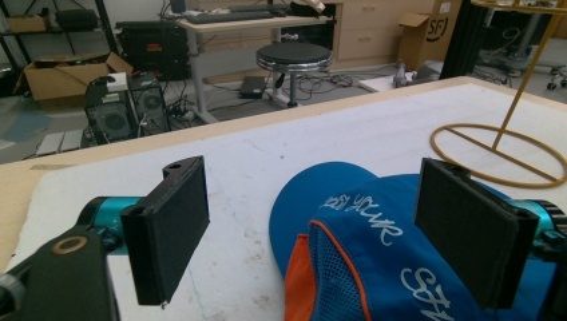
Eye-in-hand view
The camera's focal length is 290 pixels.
[request] Estimate the distance between the camera and the cap at (375, 234). Give it in inches. No need to be exact.
[reply] 6 in.
[request] Which is closest to the camera between pixel (352, 244) and pixel (526, 115)?
[reply] Pixel (352, 244).
[request] How far is pixel (298, 110) from where the picture was taken in inches? No need to be exact.
[reply] 21 in.
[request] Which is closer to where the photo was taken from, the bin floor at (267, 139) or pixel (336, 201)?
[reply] Not in the image.
